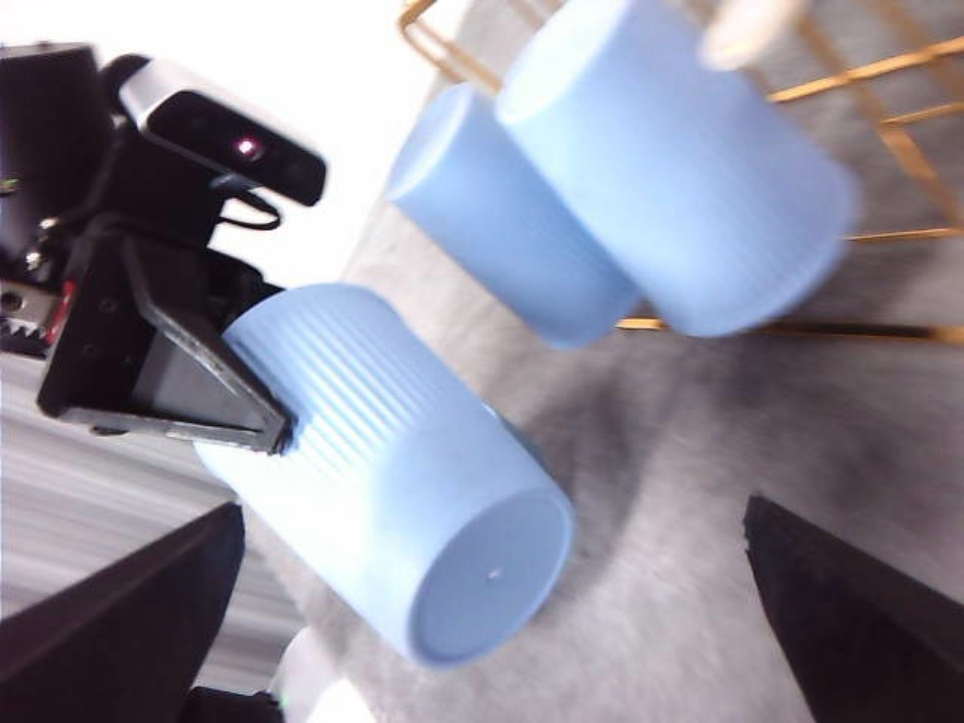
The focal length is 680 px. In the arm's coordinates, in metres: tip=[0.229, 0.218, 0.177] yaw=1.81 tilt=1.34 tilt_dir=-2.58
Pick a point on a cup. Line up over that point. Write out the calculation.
Cup: pixel (392, 452)
Spot straight below the gripper: (939, 708)
Gap right in the image ≈ -0.070 m
Gap up in the image ≈ 0.066 m
Image right, in the arm's axes = (cos(yaw), sin(yaw)) = (cos(1.81), sin(1.81)) = (-0.237, 0.972)
Image up, in the arm's axes = (-sin(yaw), cos(yaw)) = (-0.972, -0.237)
Move = gap right * image right + gap up * image up = -0.070 * (-0.237, 0.972) + 0.066 * (-0.972, -0.237) = (-0.048, -0.084) m
New position = tip + move = (0.229, 0.218) + (-0.048, -0.084) = (0.181, 0.134) m
Length of the move = sqrt((-0.048)^2 + (-0.084)^2) = 0.097 m
Already lined up (within 0.02 m)? 0.097 >= 0.02, so no
